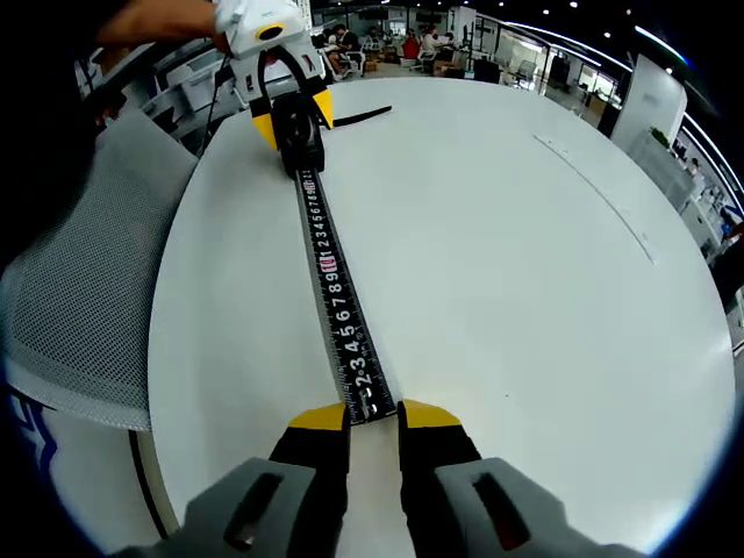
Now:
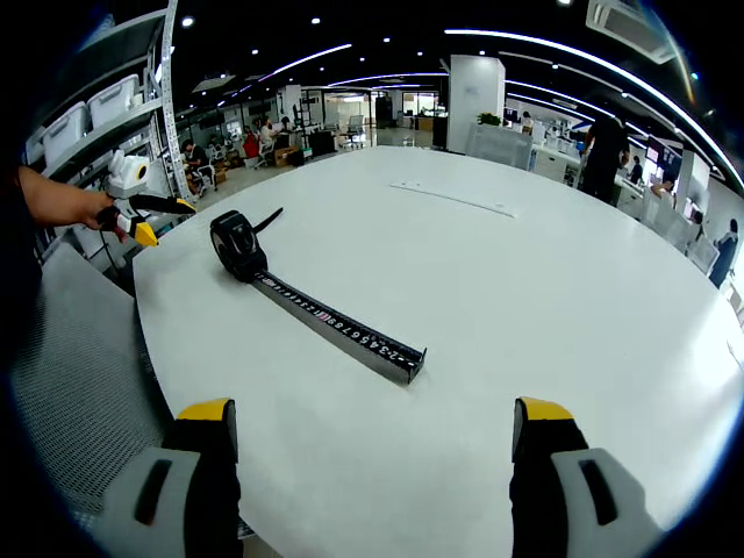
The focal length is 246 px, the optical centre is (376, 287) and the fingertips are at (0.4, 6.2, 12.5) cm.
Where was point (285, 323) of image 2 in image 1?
[292, 246]
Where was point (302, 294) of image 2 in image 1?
[330, 220]
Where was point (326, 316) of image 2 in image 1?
[331, 266]
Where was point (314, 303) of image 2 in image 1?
[333, 240]
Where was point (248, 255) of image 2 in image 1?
[301, 147]
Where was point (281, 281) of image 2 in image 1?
[322, 191]
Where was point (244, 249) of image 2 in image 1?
[296, 139]
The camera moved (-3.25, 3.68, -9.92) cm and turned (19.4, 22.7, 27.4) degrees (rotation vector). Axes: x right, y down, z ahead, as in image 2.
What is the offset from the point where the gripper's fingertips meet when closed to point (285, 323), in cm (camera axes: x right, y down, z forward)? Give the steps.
In image 1: (292, 246)
Lens distortion: small
With the camera's turn undone = (292, 246) rotated by (-19.4, -22.7, -27.4) degrees = (165, 414)
Shift in x = 165 - 285 = -120 px
Pixels from centre = 165 - 376 = -211 px
Depth = (focal length * move right - pixels from centre * move ahead) / shift = (246 * (-3.25) - (-211) * (-9.92)) / (-120) = (-799.5 - 2093.12) / (-120) = -2892.62 / (-120) = 24.1 cm
Right of the camera: about -9.4 cm
Down from the camera: about 3.7 cm
Offset = (right, down, depth) - fingertips = (-9.4, 3.7, 24.1) - (0.4, 6.2, 12.5) = (-9.8, -2.5, 11.6) cm
Between the fingers? no
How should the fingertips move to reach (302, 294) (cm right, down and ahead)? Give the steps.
In image 1: (330, 220)
Lens distortion: small
With the camera's turn undone = (330, 220) rotated by (-19.4, -22.7, -27.4) degrees = (209, 358)
Shift in x = 209 - 302 = -93 px
Pixels from centre = 209 - 376 = -167 px
Depth = (focal length * move right - pixels from centre * move ahead) / shift = (246 * (-3.25) - (-167) * (-9.92)) / (-93) = (-799.5 - 1656.64) / (-93) = -2456.14 / (-93) = 26.4 cm
Right of the camera: about -8.2 cm
Down from the camera: about 0.8 cm
Offset = (right, down, depth) - fingertips = (-8.2, 0.8, 26.4) - (0.4, 6.2, 12.5) = (-8.6, -5.4, 13.9) cm
Between the fingers? no
